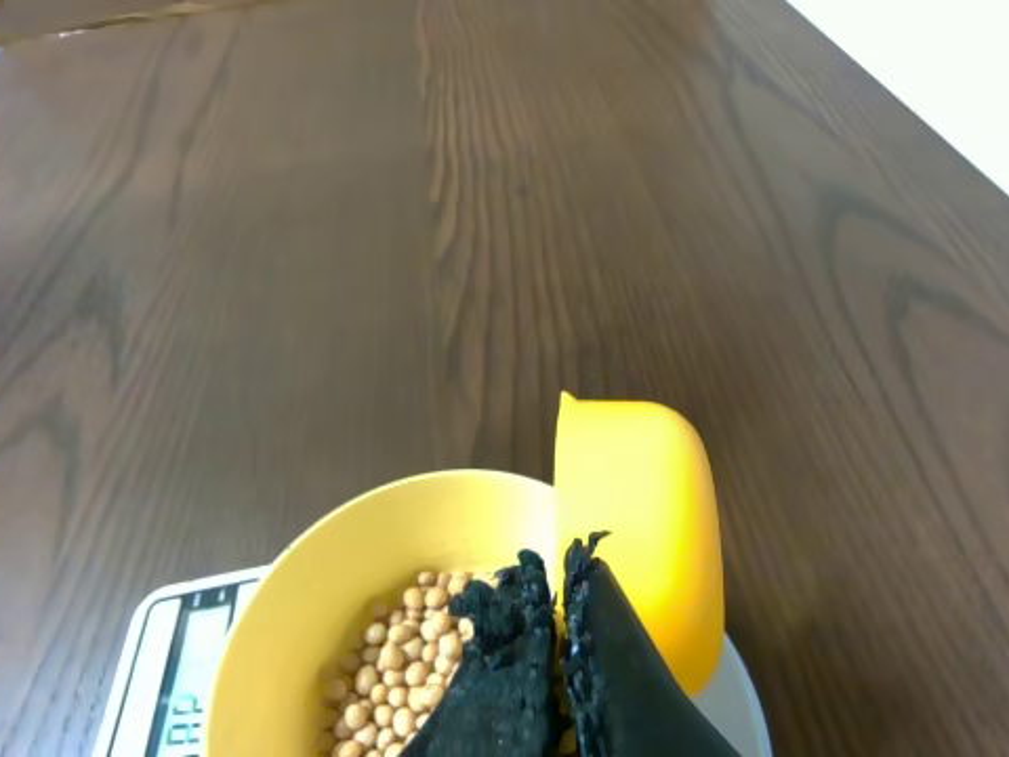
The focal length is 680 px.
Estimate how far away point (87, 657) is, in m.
0.268
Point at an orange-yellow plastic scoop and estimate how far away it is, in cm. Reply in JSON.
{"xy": [633, 469], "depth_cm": 12.4}
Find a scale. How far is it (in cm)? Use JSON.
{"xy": [186, 617], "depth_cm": 25.8}
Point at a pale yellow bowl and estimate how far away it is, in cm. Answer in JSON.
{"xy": [450, 518], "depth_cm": 21.8}
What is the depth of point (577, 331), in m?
0.367
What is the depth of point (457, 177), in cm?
47.9
